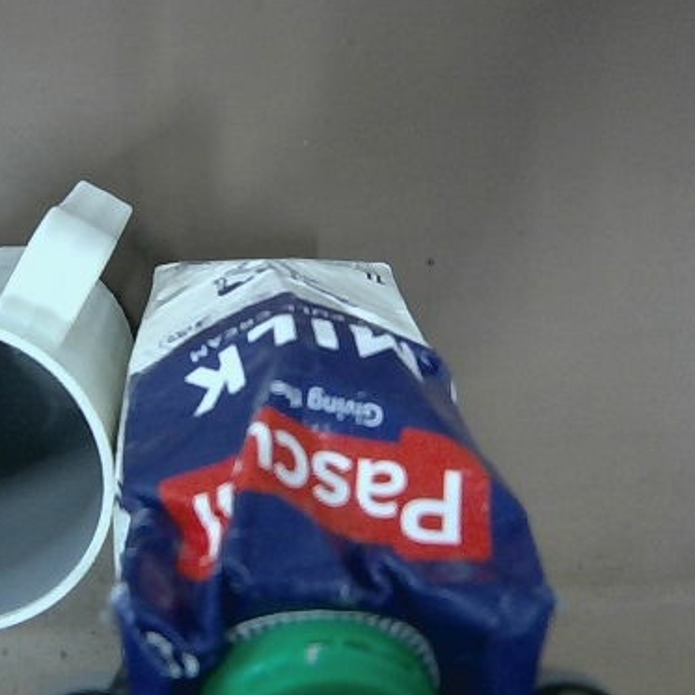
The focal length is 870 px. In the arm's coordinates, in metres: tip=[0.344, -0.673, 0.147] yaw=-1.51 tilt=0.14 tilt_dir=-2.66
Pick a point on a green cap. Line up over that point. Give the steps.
Green cap: pixel (323, 690)
Spot straight below the gripper: (245, 389)
Gap right in the picture: about -0.004 m
Gap up in the picture: about 0.024 m (measured parallel to the ground, though from here the point appears below the landing spot)
Picture right, in the arm's axes = (cos(yaw), sin(yaw)) = (cos(-1.51), sin(-1.51)) = (0.061, -0.998)
Picture up, in the arm's axes = (-sin(yaw), cos(yaw)) = (0.998, 0.061)
Move = gap right * picture right + gap up * picture up = -0.004 * (0.061, -0.998) + 0.024 * (0.998, 0.061) = (0.024, 0.005) m
Target = tip + move = (0.344, -0.673) + (0.024, 0.005) = (0.368, -0.668) m
Distance to move = sqrt(0.024^2 + 0.005^2) = 0.025 m
Already lined up (within 0.02 m)? 0.025 >= 0.02, so no
